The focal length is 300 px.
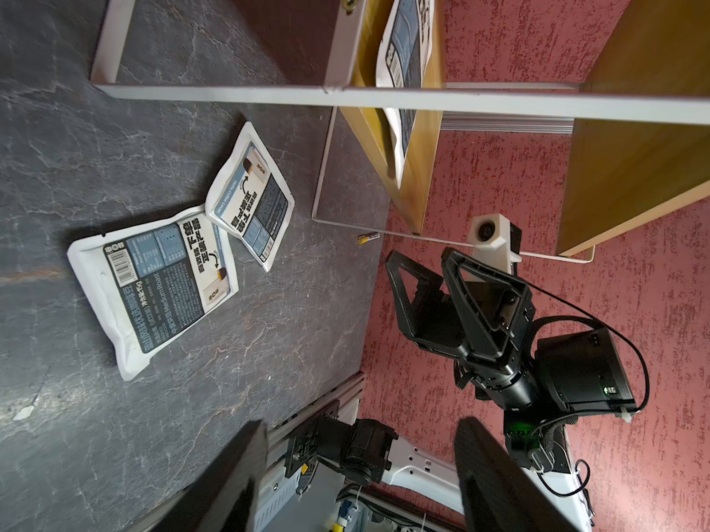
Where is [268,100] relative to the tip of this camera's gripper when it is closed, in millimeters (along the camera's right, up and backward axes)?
(-45, 126, -52)

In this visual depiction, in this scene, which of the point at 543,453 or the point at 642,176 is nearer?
the point at 642,176

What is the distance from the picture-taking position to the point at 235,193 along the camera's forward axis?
0.915 feet

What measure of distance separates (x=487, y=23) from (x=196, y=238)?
0.654 meters

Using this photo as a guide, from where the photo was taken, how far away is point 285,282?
0.410 meters

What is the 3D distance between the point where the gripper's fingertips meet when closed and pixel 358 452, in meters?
0.469

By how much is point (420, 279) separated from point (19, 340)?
28.7 centimetres

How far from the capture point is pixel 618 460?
67.4 centimetres

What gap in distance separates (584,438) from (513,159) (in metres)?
0.681

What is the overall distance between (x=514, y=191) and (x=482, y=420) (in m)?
0.580

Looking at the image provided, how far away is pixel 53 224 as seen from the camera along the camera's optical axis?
0.175m

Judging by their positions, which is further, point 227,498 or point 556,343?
point 556,343

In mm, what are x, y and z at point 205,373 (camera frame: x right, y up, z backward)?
(-148, -100, -301)

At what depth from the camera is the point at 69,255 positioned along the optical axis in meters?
0.176

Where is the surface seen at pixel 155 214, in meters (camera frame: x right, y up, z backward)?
(-0.151, 0.037, -0.230)

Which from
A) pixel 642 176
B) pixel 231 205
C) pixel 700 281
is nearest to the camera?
pixel 642 176

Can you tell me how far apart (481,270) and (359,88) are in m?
0.161

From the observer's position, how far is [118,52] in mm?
188

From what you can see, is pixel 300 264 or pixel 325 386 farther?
pixel 325 386

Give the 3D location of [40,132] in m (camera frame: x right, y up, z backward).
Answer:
(-0.168, 0.067, -0.163)

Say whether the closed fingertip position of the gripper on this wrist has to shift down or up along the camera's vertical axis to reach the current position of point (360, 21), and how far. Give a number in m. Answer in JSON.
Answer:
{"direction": "up", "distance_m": 0.150}

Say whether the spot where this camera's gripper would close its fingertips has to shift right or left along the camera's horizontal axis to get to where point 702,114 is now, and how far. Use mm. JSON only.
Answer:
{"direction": "right", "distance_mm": 111}

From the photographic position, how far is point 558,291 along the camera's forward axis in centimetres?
75.0

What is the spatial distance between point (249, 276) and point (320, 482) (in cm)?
53.7

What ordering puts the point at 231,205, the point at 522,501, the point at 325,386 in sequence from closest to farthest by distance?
the point at 522,501 < the point at 231,205 < the point at 325,386

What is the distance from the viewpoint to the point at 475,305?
217 millimetres

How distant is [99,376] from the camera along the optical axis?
8.29 inches
